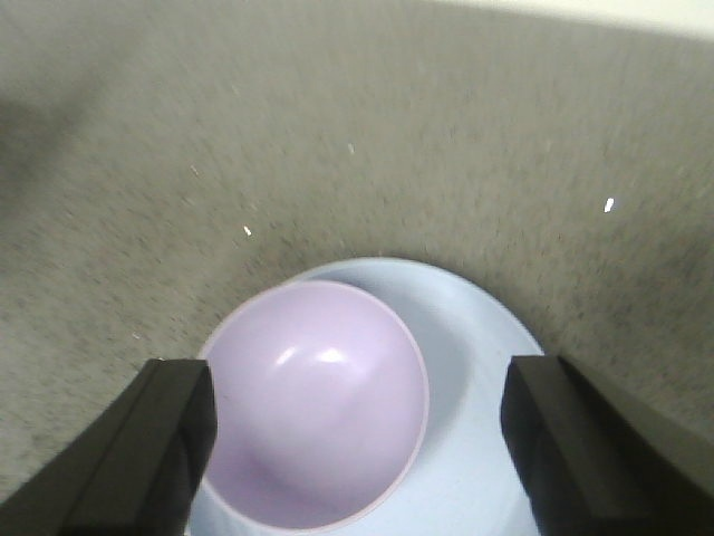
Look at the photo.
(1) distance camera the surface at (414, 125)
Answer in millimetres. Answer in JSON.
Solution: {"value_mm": 446}
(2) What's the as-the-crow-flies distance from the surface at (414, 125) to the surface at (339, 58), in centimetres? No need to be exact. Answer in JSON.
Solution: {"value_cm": 11}
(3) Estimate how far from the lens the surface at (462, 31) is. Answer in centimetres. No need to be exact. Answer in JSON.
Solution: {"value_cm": 49}
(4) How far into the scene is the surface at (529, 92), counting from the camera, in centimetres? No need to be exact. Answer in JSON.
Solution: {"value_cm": 45}
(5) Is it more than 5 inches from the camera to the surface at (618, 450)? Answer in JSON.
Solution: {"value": false}
